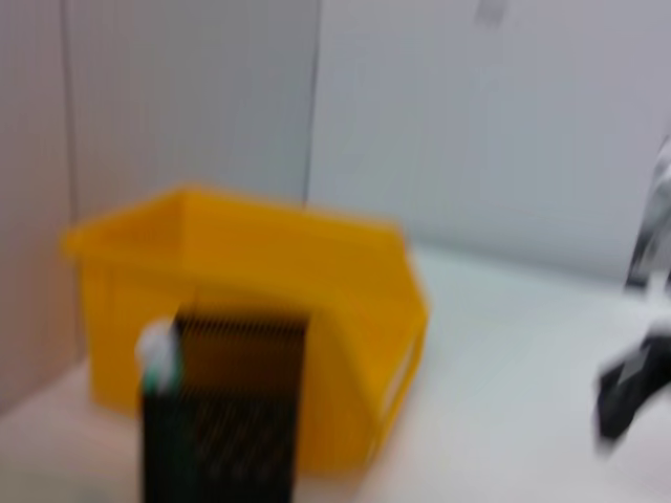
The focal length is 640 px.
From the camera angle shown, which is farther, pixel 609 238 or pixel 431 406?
pixel 609 238

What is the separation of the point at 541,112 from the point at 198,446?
568 millimetres

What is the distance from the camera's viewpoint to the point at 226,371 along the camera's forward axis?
35.4 cm

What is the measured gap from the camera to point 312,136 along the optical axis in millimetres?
804

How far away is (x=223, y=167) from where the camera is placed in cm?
64.8

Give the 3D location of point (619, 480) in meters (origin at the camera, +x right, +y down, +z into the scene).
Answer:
(0.199, 0.155, 0.441)

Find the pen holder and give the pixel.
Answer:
(225, 410)

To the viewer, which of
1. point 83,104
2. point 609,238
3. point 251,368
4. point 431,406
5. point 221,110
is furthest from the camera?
point 609,238

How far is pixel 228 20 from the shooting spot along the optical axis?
604 mm

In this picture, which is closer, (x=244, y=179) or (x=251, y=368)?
(x=251, y=368)

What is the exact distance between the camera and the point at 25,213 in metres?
0.422

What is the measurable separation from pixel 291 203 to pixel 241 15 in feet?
0.856

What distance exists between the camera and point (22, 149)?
0.409 m

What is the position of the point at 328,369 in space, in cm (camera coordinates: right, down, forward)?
(0.0, 6.7, 36.9)

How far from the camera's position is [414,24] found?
0.730m

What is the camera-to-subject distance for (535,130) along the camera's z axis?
2.364ft

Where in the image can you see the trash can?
(263, 284)

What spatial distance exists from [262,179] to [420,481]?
1.359 ft

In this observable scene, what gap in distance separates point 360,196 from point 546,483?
0.452m
